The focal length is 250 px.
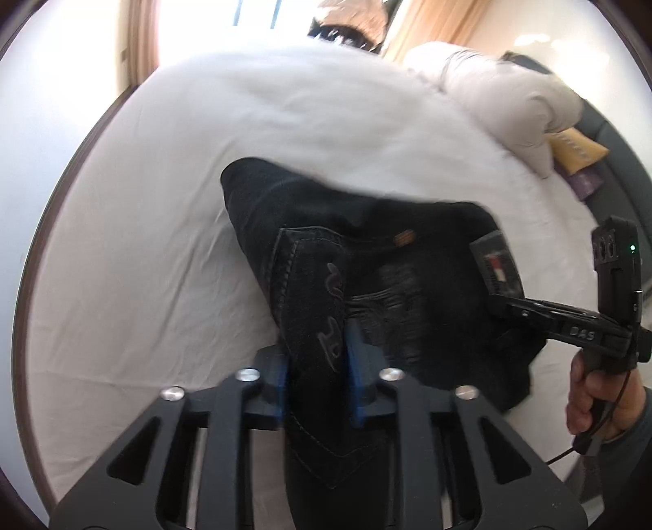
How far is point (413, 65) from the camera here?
101.2cm

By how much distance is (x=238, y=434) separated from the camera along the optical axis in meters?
0.051

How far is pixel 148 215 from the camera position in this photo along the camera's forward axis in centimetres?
18.2

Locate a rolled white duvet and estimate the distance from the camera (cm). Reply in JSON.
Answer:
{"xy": [509, 102], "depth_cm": 60.0}

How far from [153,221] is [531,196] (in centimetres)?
91.3

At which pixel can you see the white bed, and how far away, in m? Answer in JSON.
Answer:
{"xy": [162, 253], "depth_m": 0.172}

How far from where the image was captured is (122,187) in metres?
0.186

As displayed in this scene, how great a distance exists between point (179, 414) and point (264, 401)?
0.093ft

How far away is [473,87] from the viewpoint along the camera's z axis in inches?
28.26

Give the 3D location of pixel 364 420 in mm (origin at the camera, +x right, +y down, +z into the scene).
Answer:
(12, 48, 66)

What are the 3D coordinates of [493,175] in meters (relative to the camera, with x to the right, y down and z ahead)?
(0.422, -0.224, 0.497)

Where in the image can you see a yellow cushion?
[575, 150]

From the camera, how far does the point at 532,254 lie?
0.387 m

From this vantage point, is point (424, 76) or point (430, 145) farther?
point (424, 76)

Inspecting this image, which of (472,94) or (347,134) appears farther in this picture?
(472,94)

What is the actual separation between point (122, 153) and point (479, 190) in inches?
23.00

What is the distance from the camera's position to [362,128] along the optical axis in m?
0.369

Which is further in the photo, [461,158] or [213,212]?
[461,158]

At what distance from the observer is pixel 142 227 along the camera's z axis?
0.175 m

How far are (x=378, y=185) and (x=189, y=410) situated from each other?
0.299m
